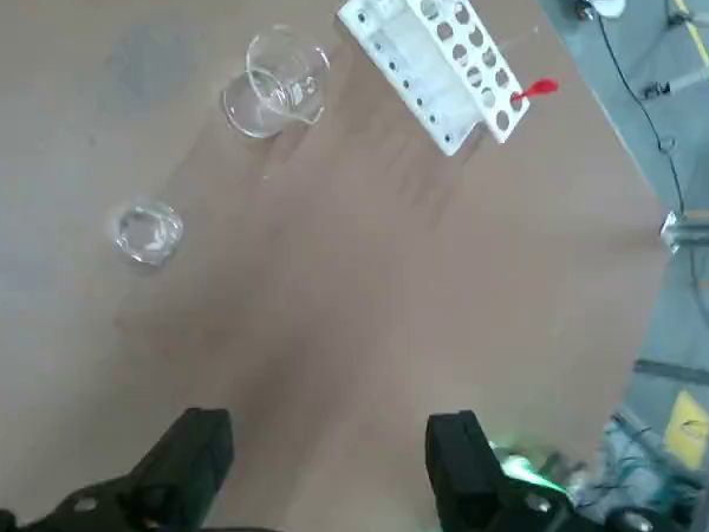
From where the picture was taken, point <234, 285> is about 18.4 inches away.
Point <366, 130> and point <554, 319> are 17.0 inches apart.
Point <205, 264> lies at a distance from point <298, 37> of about 10.4 inches.
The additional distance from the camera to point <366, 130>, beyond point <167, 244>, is 4.3 inches.
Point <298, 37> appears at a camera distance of 19.6 inches.
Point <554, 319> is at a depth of 28.4 inches.
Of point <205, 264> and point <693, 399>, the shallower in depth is point <205, 264>.
